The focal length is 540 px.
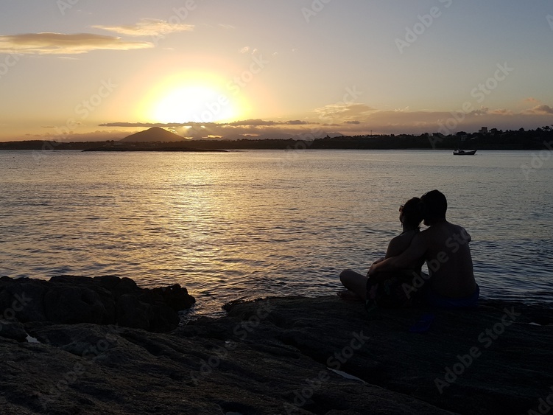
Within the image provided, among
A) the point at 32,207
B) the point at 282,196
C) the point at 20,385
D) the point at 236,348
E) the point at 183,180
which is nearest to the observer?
the point at 20,385

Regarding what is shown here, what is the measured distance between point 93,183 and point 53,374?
5818cm

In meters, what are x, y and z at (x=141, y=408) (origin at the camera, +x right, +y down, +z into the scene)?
(-1.26, 1.86, 4.95)

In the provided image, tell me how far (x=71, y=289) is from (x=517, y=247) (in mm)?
16288

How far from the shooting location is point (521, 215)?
98.6 feet

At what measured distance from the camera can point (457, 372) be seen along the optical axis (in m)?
6.42

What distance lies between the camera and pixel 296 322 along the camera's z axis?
839cm

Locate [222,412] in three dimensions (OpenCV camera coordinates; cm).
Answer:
(-52, 196, 513)

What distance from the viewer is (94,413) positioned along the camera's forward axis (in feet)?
15.5

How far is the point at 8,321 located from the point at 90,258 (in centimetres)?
1098

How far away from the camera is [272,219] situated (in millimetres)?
29125

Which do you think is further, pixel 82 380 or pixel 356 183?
pixel 356 183

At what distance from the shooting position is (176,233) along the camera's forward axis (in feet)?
79.7

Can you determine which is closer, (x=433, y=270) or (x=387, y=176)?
(x=433, y=270)

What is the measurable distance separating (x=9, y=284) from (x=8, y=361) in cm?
506

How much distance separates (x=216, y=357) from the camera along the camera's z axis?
683cm

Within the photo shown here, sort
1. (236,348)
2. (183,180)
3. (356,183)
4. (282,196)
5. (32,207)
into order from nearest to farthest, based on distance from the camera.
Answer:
(236,348)
(32,207)
(282,196)
(356,183)
(183,180)

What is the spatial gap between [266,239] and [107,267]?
7.14 metres

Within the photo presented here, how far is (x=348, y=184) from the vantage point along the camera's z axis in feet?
188

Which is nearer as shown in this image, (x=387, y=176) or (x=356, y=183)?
(x=356, y=183)

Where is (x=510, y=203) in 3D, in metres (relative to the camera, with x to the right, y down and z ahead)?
(16.09, -0.30, 37.13)

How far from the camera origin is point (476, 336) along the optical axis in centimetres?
746

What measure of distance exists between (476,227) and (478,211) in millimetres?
6990
